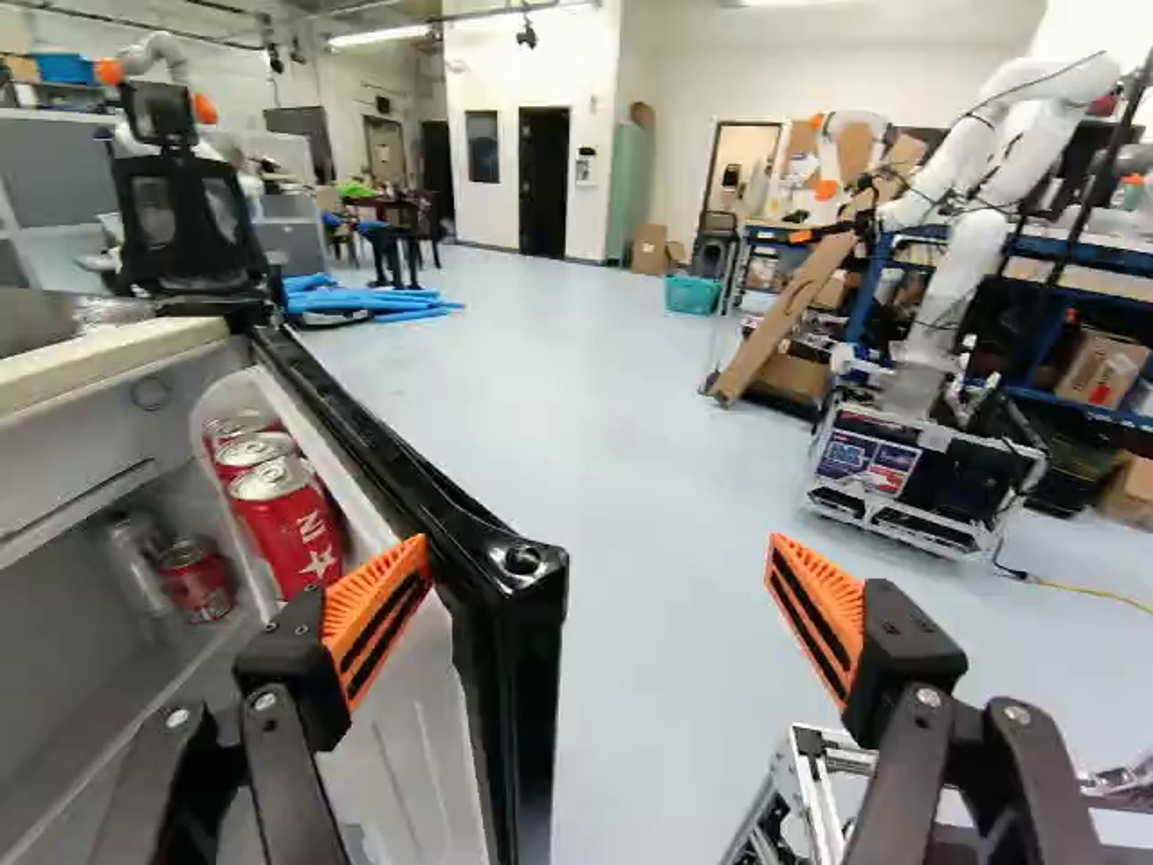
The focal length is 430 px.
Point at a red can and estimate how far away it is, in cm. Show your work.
Location: (193, 575)
Opposite edges: (173, 544), (222, 617)
Apparent size = sqrt((222 - 173)^2 + (617 - 544)^2) = 88 px
Actual size ≈ 11.4 cm
Depth = focal length * actual size / apparent size = 430 * 11.4 / 88 = 55.7 cm
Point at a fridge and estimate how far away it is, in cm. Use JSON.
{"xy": [121, 377], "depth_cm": 33.5}
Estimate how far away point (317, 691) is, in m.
0.11
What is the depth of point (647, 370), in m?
2.84
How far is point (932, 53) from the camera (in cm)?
454.2
